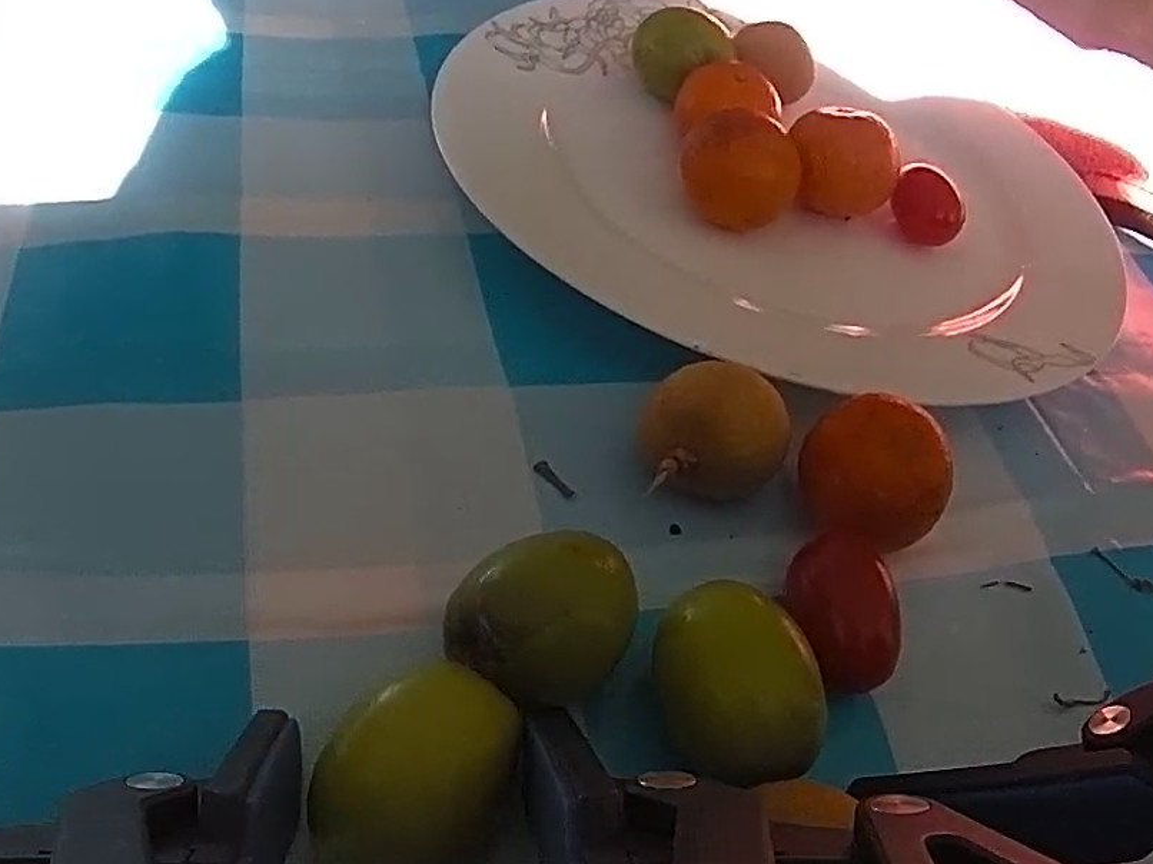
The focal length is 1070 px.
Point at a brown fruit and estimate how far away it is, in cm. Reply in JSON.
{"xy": [711, 428], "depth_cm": 19.8}
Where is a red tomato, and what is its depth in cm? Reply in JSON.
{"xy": [846, 607], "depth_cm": 17.7}
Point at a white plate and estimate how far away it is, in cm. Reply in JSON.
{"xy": [561, 163], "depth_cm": 27.1}
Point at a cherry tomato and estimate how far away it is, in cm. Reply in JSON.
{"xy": [929, 205], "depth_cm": 25.7}
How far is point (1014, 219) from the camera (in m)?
0.277
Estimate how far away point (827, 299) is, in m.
0.246
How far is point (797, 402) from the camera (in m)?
0.224
